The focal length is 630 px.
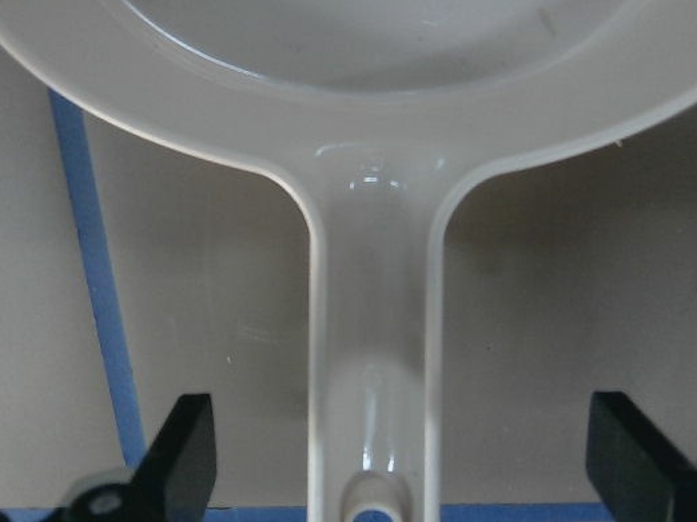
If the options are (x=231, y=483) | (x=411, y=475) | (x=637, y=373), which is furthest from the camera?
(x=231, y=483)

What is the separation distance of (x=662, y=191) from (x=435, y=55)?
0.285 ft

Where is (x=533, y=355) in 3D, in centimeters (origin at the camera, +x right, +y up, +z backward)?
(6.6, -3.4, -22.3)

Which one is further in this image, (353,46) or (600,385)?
(600,385)

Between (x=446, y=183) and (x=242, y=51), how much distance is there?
76 mm

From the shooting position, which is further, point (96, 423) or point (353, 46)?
point (96, 423)

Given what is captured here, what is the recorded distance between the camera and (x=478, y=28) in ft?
0.608

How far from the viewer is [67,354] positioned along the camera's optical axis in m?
0.230

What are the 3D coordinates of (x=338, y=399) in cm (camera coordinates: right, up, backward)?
(-0.3, -3.8, -17.3)

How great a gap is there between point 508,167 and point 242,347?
11.8 centimetres

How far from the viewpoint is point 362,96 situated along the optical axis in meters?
0.192

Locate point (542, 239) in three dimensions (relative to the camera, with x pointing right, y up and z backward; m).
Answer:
(0.065, 0.007, -0.209)

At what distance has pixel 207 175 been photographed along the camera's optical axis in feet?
0.679

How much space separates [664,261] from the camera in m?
0.210

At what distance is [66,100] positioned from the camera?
20.2 cm

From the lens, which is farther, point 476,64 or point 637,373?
point 637,373

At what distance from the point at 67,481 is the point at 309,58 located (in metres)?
0.189

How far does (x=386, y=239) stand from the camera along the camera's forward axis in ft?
0.549

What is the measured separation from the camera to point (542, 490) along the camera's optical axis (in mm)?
242

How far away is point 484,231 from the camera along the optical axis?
0.209 metres

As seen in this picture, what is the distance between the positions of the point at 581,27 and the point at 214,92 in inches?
4.32

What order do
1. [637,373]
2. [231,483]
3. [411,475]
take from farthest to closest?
[231,483] > [637,373] > [411,475]

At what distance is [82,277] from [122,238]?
0.070 feet
